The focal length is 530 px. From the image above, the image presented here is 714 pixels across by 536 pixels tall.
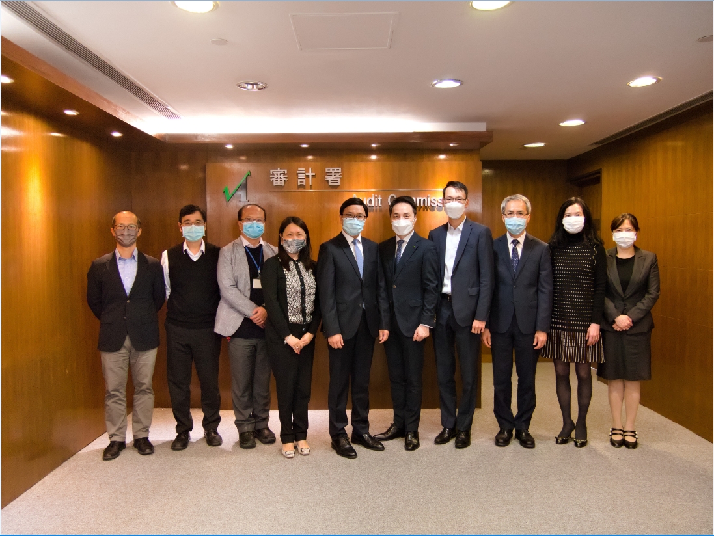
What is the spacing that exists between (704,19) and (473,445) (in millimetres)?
3167

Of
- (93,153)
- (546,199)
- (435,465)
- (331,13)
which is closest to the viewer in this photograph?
(331,13)

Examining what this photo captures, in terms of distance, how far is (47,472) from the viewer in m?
3.66

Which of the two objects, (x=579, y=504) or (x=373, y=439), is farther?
(x=373, y=439)

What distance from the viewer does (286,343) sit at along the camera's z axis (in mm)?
3865

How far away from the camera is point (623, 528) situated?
293 centimetres

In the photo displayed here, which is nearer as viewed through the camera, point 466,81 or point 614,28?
point 614,28

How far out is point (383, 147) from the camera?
5102 mm

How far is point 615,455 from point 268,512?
261cm

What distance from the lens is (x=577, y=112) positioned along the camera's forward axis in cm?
470

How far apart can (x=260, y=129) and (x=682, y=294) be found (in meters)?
4.16

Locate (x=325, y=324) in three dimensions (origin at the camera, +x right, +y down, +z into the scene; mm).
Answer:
(-228, 411, 3877)

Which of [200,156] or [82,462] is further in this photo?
[200,156]

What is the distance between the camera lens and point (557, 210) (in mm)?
7430

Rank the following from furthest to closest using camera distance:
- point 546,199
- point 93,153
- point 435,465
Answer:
point 546,199
point 93,153
point 435,465

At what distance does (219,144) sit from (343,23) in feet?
8.15

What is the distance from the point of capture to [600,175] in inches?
266

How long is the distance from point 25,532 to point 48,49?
2.75 metres

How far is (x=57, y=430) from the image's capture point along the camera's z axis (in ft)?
12.5

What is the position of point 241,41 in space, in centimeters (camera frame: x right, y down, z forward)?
(-67, -130, 305)

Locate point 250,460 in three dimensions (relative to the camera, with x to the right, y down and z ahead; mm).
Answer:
(-776, 1412, 3881)

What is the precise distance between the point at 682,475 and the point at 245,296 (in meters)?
3.34

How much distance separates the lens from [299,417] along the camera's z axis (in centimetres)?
401
